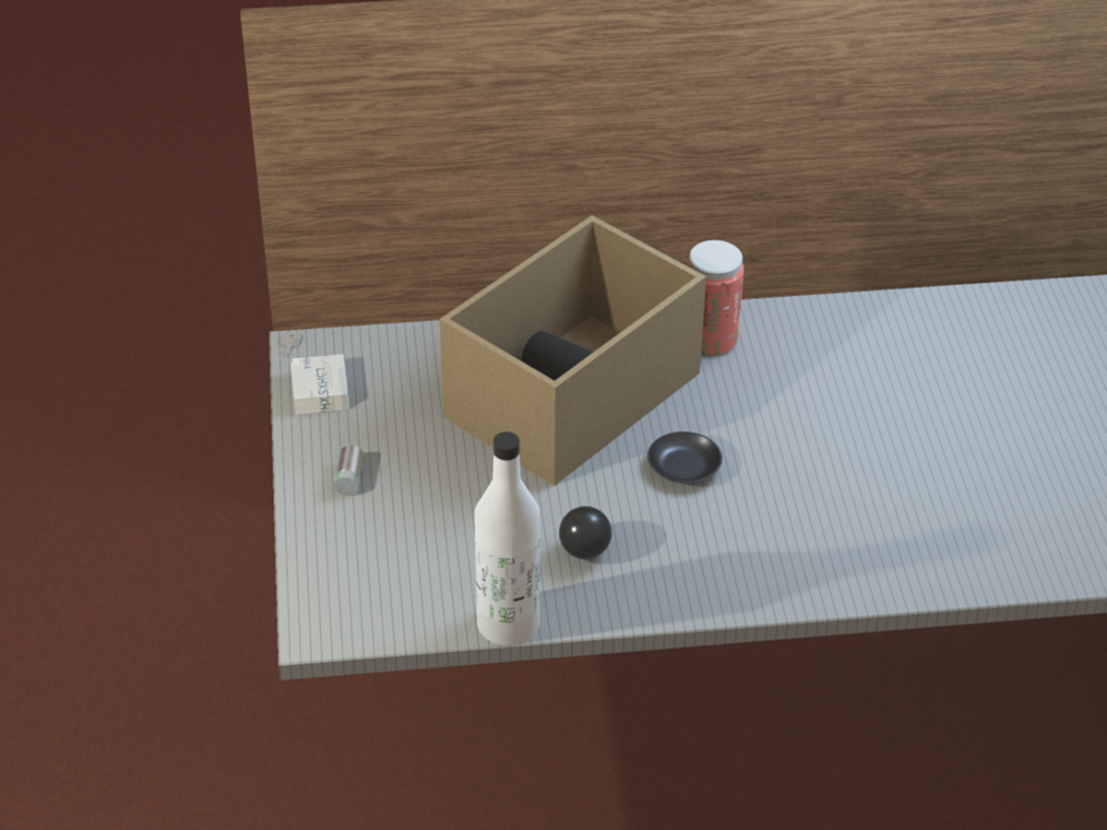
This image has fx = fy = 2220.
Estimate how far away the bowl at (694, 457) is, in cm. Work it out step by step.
True size ≈ 9.7 cm
Edge pixels: (648, 457), (721, 457)
Size in pixels = 721 − 648 = 73 px
Depth = focal length × true size / size in pixels = 2220 × 9.7 / 73 = 295.0 cm
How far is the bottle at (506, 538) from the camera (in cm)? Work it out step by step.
True size ≈ 7.4 cm
Edge pixels: (475, 538), (539, 538)
Size in pixels = 539 − 475 = 64 px
Depth = focal length × true size / size in pixels = 2220 × 7.4 / 64 = 256.7 cm
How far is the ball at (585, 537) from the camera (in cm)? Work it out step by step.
True size ≈ 6.5 cm
Edge pixels: (585, 506), (585, 559)
Size in pixels = 559 − 506 = 53 px
Depth = focal length × true size / size in pixels = 2220 × 6.5 / 53 = 272.3 cm
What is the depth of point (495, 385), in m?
2.849
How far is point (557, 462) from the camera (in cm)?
285.4
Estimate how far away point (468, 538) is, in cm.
280.5
